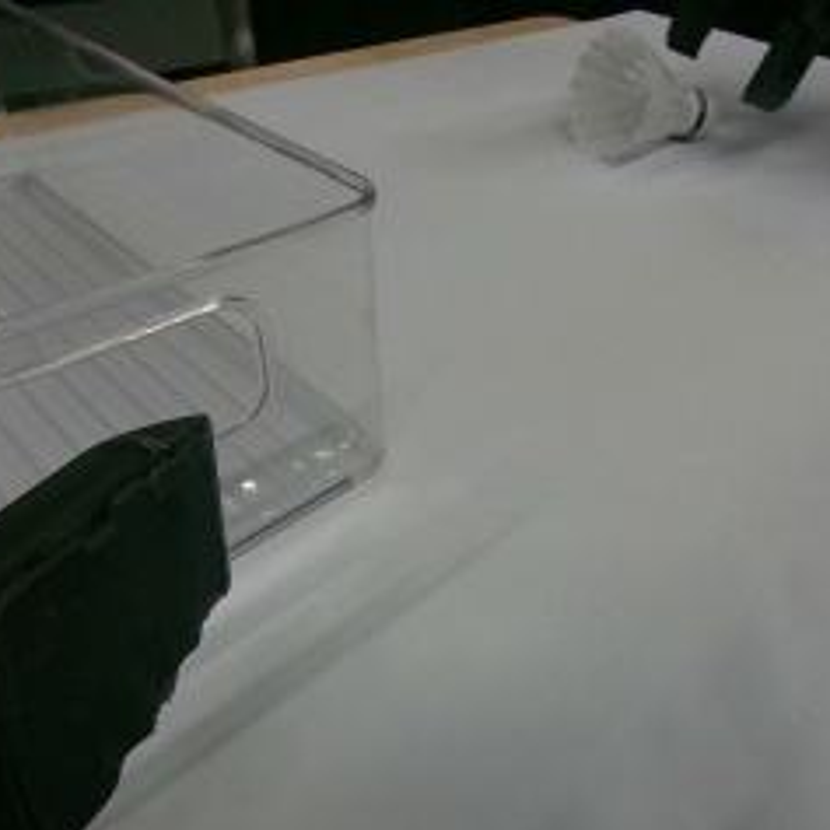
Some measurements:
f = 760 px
What's the white shuttlecock near (635,110)'s width? A rough figure will do. Use a full sentence. Answer: The breadth of the white shuttlecock near (635,110) is about 59 mm.
